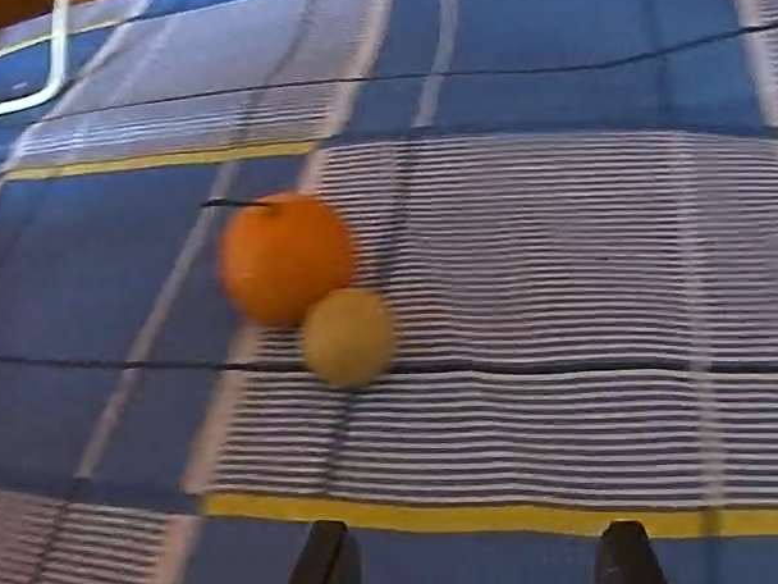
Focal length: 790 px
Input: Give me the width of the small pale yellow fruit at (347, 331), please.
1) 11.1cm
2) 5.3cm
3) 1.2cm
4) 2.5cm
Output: 4) 2.5cm
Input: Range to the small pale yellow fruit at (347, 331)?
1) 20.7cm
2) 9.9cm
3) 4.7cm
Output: 1) 20.7cm
